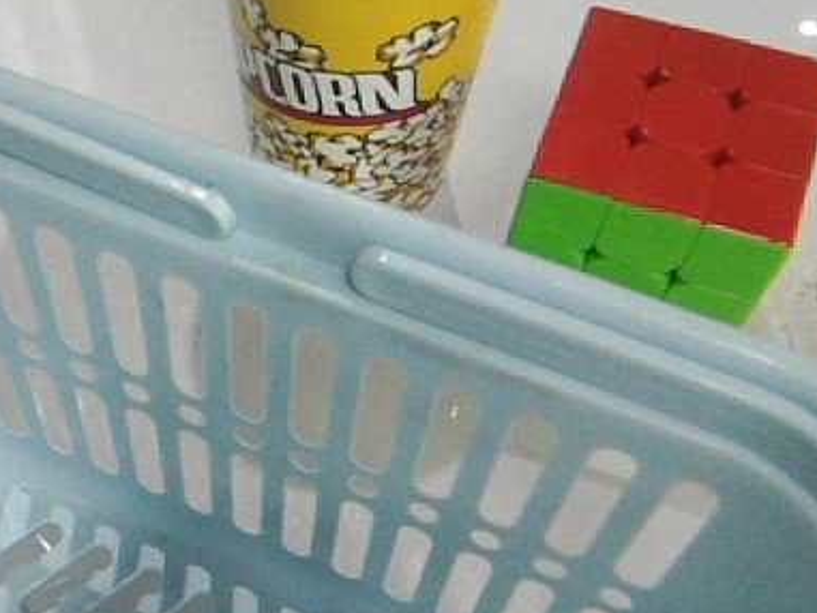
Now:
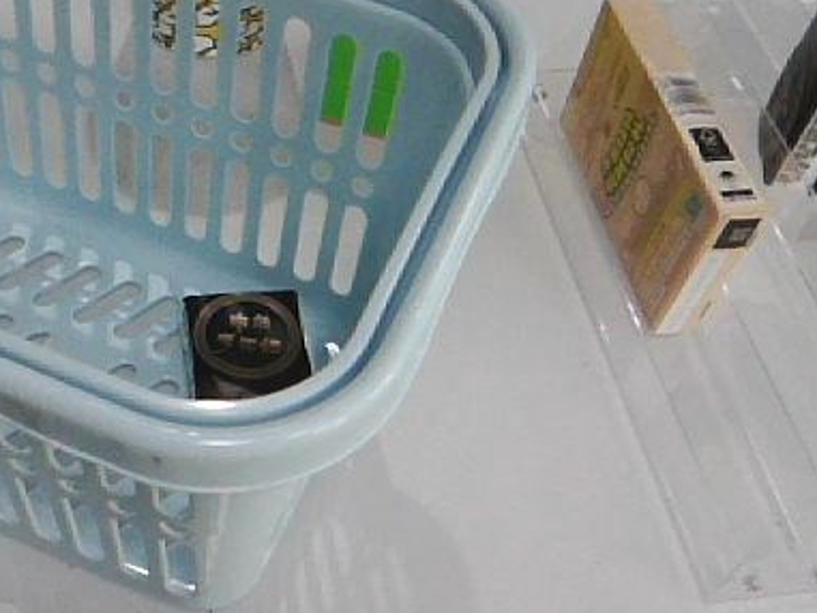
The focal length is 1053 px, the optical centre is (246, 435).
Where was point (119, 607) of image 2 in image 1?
out of view
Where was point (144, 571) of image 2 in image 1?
out of view
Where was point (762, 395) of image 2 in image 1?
out of view
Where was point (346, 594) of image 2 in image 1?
out of view
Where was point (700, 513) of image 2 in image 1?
out of view
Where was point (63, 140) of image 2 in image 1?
[161, 454]
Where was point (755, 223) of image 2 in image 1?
out of view
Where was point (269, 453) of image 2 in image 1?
out of view
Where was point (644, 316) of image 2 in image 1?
out of view
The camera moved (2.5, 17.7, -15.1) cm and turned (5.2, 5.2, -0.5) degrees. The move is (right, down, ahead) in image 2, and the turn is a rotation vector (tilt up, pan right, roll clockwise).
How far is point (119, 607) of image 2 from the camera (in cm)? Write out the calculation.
Match in image 1: out of view, so can't triangulate
Estimated depth ≈ 43.7 cm
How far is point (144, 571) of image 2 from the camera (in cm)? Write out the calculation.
Match in image 1: out of view, so can't triangulate
Estimated depth ≈ 41.8 cm
